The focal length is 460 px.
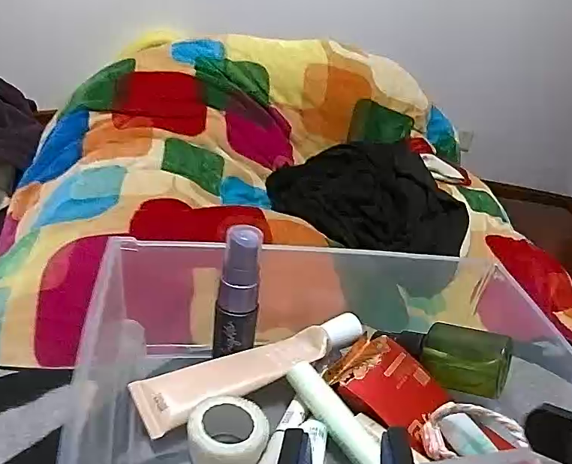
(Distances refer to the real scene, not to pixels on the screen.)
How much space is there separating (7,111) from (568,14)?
207.8 centimetres

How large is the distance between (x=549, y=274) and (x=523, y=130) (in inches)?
63.87

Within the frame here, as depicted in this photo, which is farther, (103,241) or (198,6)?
(198,6)

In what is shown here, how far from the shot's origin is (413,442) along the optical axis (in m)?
0.221

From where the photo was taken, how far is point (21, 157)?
0.733m

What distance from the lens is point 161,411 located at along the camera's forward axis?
0.215 metres

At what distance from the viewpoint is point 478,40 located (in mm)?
1692

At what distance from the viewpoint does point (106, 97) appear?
2.314ft

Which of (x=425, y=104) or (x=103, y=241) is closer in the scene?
(x=103, y=241)

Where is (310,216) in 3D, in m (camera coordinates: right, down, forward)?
(0.032, -0.021, 0.613)

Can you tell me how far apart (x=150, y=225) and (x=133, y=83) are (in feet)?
1.178

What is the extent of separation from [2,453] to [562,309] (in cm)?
70.8

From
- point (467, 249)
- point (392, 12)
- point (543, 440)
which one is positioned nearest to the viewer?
point (543, 440)

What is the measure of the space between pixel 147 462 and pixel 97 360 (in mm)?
69

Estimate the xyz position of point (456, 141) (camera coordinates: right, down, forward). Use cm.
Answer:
(38.7, -22.5, 102.0)

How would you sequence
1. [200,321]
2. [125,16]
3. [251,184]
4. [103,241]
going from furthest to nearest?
[125,16] > [251,184] > [103,241] > [200,321]

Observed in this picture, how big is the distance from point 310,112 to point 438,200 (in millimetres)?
289

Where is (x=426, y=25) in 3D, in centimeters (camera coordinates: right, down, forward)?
(51.2, -83.8, 163.7)

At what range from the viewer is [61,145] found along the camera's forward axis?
0.664m

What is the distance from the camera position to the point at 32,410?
215mm

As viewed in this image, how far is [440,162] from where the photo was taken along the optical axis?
842 mm

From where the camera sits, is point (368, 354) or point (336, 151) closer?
point (368, 354)

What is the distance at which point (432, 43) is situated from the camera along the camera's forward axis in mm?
1683
